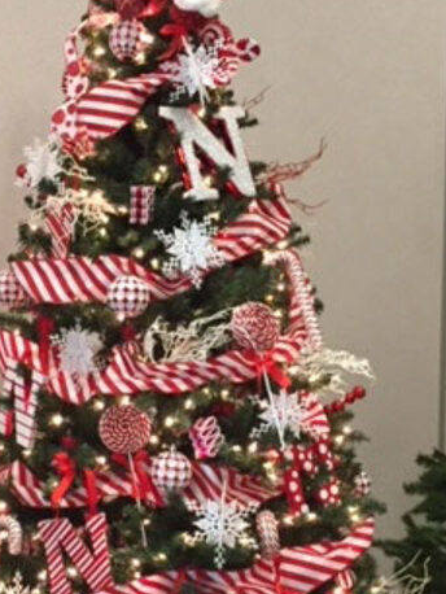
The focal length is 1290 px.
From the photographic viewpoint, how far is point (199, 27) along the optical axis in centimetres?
243

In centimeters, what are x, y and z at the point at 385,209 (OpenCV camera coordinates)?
(50, -27, 401)

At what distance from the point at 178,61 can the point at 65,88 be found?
24 cm

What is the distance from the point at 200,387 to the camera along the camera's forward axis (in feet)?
7.78

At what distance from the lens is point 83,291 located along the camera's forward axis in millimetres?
2366

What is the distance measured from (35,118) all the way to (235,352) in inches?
46.0

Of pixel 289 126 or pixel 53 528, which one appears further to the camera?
pixel 289 126

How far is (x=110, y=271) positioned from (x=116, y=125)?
10.4 inches

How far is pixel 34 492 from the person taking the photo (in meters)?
2.42

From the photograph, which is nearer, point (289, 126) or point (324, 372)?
point (324, 372)

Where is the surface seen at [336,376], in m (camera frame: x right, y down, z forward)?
(0.22, 0.16, 2.56)

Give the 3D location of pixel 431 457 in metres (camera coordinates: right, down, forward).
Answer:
(0.59, 0.45, 3.65)

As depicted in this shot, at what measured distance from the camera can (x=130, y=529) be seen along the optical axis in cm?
237

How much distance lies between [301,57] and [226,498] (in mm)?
1752

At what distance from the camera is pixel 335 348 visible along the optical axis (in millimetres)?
3890

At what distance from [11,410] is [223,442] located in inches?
17.0

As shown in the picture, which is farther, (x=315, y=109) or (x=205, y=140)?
(x=315, y=109)

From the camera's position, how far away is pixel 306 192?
3.83m

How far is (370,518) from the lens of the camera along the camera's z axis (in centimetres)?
251

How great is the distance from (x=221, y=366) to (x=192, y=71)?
1.76 ft

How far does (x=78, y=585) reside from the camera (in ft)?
7.79
